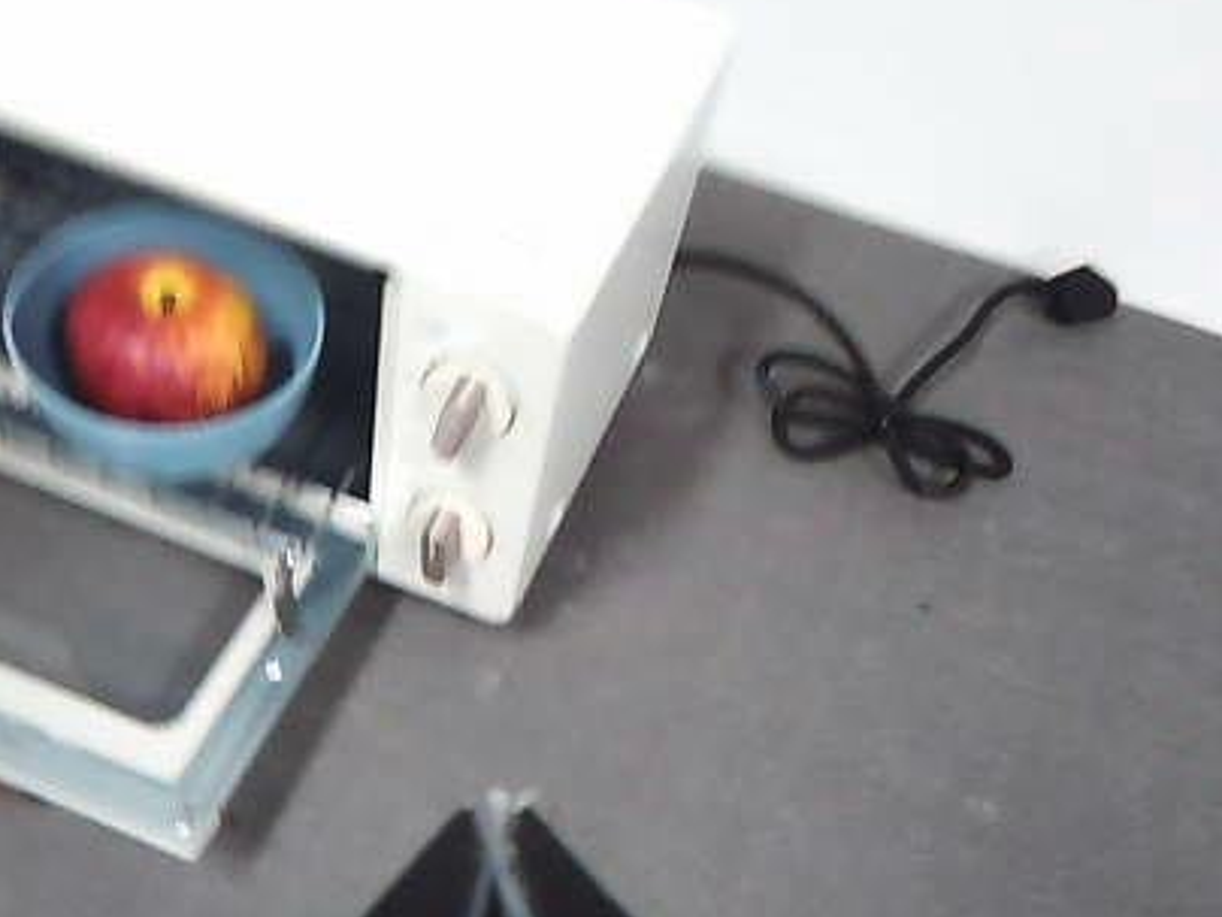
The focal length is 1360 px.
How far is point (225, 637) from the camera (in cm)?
60.7
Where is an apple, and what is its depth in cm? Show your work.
Position in the image: (161, 328)
Edge pixels: (65, 337), (261, 337)
Size in pixels = 261 - 65 = 196 px
Real size ≈ 7.6 cm
Depth = focal length · real size / size in pixels = 1360 · 7.6 / 196 = 52.7 cm
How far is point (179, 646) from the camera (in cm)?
60.2
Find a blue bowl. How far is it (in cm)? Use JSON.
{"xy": [155, 449], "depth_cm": 50.7}
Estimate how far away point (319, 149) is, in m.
0.479
